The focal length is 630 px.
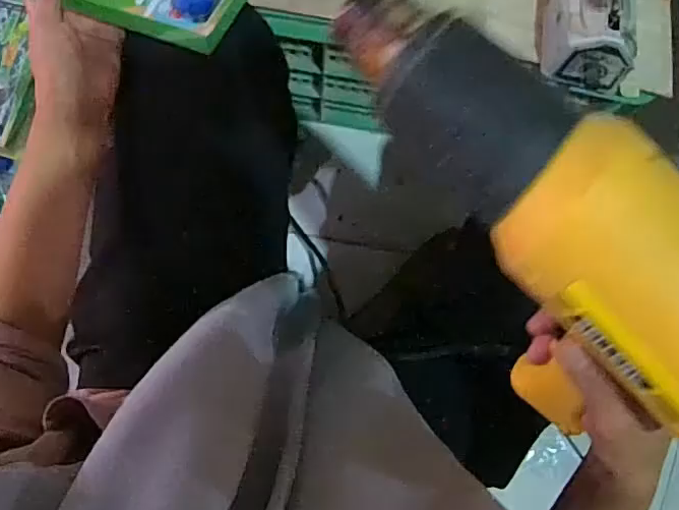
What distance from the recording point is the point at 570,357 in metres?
0.244

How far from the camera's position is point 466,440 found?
506mm

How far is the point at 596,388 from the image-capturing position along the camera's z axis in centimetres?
24.8

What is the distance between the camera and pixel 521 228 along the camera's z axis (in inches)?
8.32

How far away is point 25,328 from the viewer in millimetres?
392

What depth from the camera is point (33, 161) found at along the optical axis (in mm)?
399

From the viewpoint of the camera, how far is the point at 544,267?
0.210 meters

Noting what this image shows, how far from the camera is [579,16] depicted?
0.482 metres
